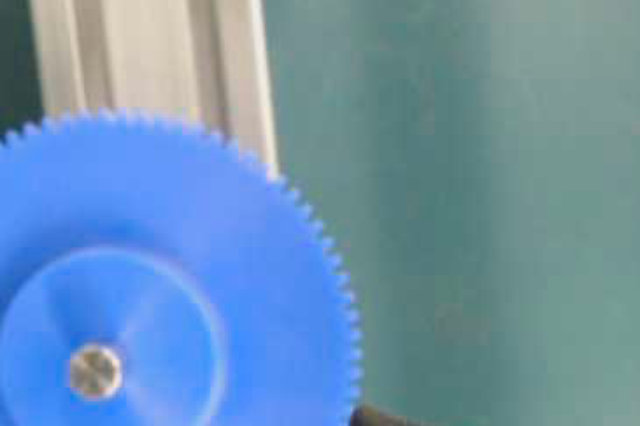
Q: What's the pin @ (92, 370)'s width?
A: 1.1 centimeters
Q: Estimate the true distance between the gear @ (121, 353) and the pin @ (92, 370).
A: 1.3 centimeters
